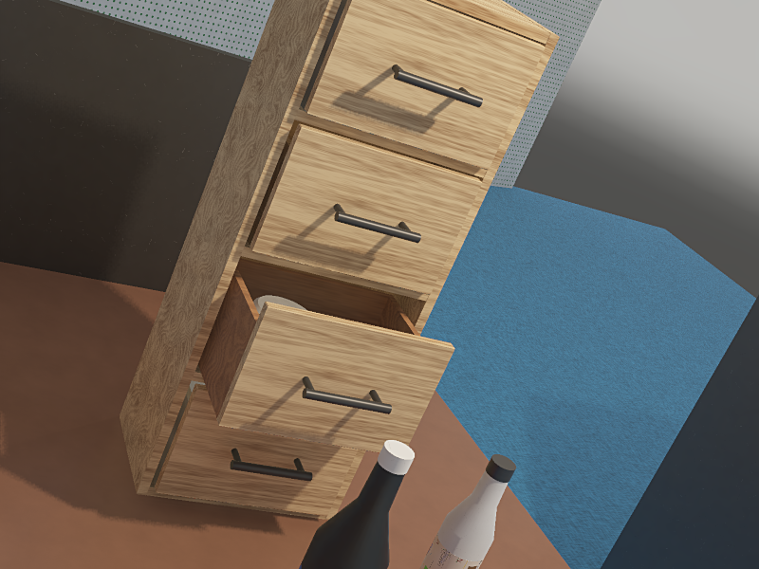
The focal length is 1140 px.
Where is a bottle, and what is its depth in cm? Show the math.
Location: (472, 522)
Opposite edges: (454, 508), (494, 528)
Span in the image = sqrt((494 - 454)^2 + (528 - 508)^2) = 45 px
True span: about 4.9 cm
Depth = focal length * true span / span in the image = 1140 * 4.9 / 45 = 124.1 cm
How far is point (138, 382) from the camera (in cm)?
143.5
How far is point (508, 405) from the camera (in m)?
3.738
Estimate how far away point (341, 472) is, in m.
1.410
